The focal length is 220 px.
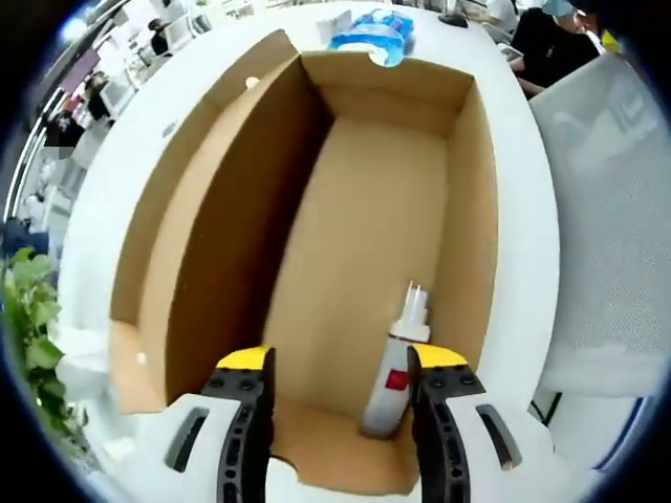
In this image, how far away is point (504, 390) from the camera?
5.53 inches

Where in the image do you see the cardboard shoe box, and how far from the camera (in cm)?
(315, 136), 20.7 cm

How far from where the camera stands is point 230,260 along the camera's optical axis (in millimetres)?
139

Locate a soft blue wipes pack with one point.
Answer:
[372,31]

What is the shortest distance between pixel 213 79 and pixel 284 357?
0.494 metres

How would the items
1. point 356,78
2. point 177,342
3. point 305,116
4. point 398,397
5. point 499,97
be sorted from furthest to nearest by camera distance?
1. point 499,97
2. point 305,116
3. point 356,78
4. point 398,397
5. point 177,342

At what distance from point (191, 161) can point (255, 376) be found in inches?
10.01

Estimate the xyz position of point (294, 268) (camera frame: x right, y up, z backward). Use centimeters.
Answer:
(-4.0, -1.6, -18.2)

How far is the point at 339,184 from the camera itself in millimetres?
196

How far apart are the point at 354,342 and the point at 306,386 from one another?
0.057 m

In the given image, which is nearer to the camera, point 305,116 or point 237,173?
point 237,173

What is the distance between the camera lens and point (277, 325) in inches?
6.78

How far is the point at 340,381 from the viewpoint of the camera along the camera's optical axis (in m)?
0.157

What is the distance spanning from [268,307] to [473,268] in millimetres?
155

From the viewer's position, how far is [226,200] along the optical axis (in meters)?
0.125

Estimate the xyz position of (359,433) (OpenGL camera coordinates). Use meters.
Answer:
(0.012, -0.133, -0.120)

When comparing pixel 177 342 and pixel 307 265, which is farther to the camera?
pixel 307 265

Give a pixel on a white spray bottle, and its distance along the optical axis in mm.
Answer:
(396, 367), 130 mm

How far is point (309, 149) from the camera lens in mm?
204

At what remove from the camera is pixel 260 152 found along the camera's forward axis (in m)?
0.143
